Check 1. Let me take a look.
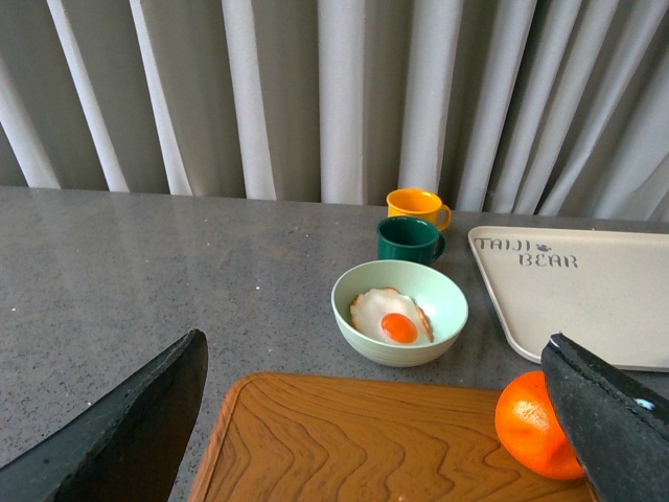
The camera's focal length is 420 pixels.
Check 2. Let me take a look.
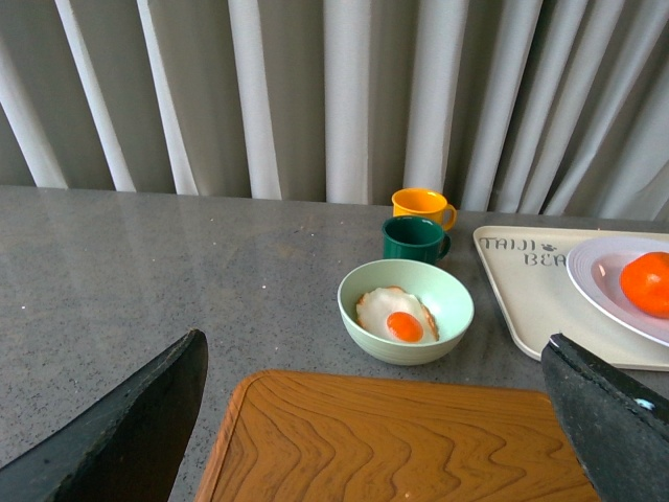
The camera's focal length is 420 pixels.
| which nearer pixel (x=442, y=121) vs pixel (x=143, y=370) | pixel (x=143, y=370) |
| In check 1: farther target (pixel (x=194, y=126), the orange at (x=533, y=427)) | pixel (x=194, y=126) |
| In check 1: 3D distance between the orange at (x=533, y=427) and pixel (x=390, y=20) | 52.1 cm |
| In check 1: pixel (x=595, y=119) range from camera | 59.8 cm |
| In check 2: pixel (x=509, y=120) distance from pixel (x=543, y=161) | 8.9 cm |
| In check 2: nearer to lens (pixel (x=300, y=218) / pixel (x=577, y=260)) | pixel (x=577, y=260) |
